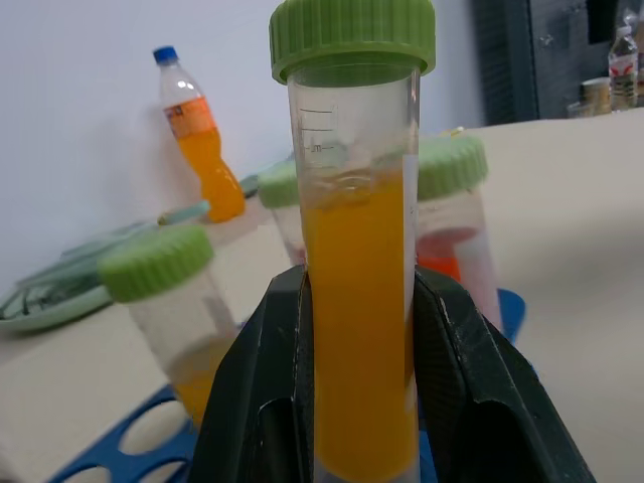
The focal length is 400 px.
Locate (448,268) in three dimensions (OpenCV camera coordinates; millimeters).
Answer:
(41, 9, 132)

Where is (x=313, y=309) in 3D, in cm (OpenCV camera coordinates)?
(-0.2, 1.5, 8.7)

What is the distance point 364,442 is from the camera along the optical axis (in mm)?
87

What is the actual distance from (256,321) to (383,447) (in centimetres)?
4.3

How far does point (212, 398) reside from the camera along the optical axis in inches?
2.39

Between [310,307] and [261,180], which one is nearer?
[310,307]

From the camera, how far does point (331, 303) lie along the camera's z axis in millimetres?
82

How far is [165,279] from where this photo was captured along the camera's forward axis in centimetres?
11.4

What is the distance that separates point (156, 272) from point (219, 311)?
0.026m

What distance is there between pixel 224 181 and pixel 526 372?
0.588 m

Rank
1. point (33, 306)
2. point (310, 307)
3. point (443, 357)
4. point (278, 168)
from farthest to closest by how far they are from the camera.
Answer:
1. point (33, 306)
2. point (278, 168)
3. point (310, 307)
4. point (443, 357)

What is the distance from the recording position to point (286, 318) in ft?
0.237

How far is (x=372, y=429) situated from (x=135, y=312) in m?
0.078

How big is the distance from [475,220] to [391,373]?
0.065 metres

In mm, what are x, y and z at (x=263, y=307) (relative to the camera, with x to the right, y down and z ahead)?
(-12, 13, 77)

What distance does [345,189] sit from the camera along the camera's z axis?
0.078 metres

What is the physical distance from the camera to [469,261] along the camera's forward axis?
0.430 feet

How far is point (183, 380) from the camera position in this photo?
0.429 ft

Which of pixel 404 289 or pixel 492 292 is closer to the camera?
pixel 404 289

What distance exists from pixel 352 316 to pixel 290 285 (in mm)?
15

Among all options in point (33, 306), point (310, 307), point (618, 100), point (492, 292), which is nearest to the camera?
point (310, 307)

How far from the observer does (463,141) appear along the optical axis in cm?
12.6

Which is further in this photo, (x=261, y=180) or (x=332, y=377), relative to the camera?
(x=261, y=180)
